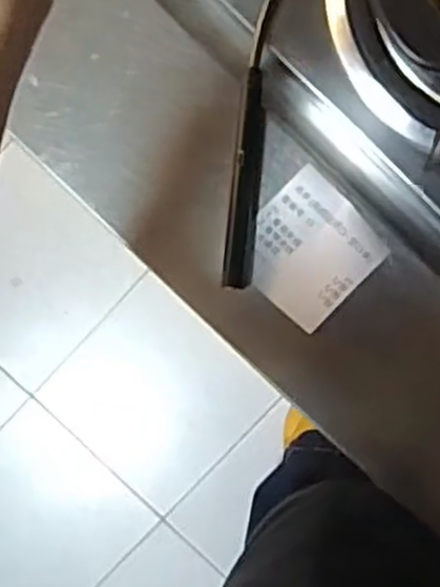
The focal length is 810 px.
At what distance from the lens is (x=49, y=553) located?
1.386 meters

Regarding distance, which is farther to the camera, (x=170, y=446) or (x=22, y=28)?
(x=170, y=446)

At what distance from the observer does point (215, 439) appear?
1.302 meters

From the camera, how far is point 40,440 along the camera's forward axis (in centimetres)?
137.7

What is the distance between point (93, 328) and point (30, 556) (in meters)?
0.410

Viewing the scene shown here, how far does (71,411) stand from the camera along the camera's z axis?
4.469 ft

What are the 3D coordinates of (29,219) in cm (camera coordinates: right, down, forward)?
(-29.7, -11.4, 130.4)

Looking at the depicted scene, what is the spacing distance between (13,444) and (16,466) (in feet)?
0.128

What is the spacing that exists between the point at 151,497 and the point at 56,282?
1.264ft

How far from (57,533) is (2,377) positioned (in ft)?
0.926

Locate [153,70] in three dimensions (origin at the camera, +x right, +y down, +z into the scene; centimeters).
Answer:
(-4.2, -14.3, 53.6)

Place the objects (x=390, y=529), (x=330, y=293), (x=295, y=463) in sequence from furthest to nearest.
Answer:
(x=295, y=463) > (x=390, y=529) > (x=330, y=293)

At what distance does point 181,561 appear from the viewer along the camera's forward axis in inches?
51.74

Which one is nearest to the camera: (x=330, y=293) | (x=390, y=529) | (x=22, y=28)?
(x=22, y=28)

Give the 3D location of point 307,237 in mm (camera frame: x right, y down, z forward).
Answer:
(55, -35, 514)

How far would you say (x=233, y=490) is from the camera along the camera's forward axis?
127.1 centimetres

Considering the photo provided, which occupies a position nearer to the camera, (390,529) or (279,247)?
(279,247)

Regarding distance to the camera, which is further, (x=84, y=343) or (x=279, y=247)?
(x=84, y=343)

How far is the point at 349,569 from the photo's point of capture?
0.573 metres

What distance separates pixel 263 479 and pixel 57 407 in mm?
371

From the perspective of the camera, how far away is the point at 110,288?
1.322 metres

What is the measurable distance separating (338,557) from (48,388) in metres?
0.859

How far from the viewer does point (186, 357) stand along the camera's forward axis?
4.290ft
